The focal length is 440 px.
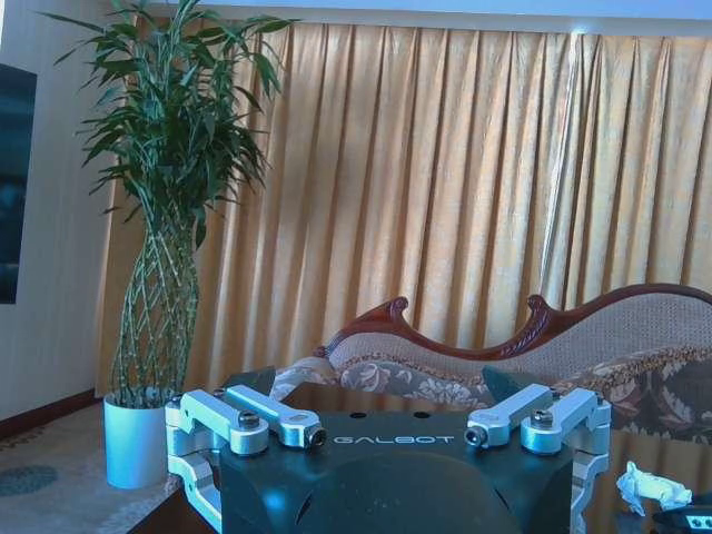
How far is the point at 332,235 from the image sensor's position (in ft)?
8.147

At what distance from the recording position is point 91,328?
2.574m

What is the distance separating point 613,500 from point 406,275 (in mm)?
1977

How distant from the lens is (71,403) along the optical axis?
8.089ft

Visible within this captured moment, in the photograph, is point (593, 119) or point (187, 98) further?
point (593, 119)

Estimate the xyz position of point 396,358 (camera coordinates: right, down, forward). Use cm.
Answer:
(14.8, 32.8, 167.5)

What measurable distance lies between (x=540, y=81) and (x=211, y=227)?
1983 millimetres

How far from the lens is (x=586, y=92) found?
2.297 meters

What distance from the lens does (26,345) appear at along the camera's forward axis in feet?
7.095

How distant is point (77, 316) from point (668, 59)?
3481 millimetres

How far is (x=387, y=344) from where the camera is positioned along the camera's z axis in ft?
5.893

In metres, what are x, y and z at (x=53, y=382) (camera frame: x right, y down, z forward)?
(-1.646, 0.592, 2.351)

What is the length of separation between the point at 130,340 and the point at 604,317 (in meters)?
1.960

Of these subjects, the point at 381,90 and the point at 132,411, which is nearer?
the point at 132,411

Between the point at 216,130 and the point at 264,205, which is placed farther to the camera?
the point at 264,205

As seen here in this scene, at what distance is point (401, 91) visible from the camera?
2.420 m

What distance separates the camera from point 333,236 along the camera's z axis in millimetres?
2483

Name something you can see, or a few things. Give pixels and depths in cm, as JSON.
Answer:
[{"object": "white pot", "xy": [135, 442], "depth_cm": 177.6}, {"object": "gold curtains", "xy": [445, 167], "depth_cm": 238.1}]
